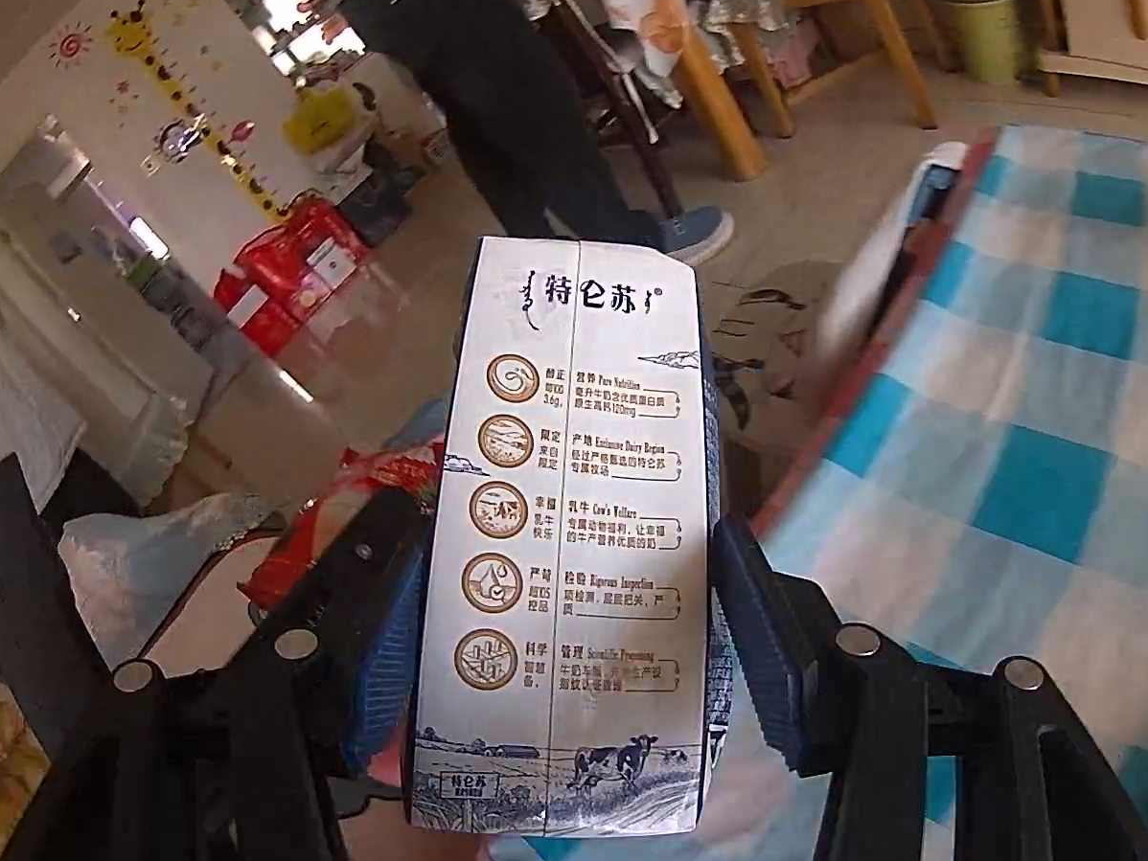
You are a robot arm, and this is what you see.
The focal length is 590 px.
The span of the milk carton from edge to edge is 5.2 centimetres.
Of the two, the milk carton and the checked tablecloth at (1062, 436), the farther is the checked tablecloth.
